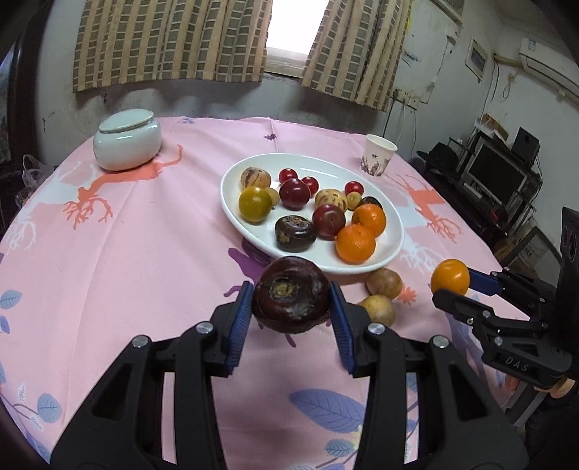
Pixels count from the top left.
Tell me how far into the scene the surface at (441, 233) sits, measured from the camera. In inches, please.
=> Approx. 13.7 inches
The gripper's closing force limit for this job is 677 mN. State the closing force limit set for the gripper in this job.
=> The closing force limit is 677 mN.
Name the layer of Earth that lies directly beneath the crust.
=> The mantle
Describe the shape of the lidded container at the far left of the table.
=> It is rounded and squat, with a flattish lid on top.
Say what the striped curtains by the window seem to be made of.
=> Woven fabric
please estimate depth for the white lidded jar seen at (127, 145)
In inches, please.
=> Approx. 10.6 inches
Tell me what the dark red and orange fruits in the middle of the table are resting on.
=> They are resting on a white plate.
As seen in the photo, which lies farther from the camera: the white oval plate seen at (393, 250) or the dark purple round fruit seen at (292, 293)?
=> The white oval plate
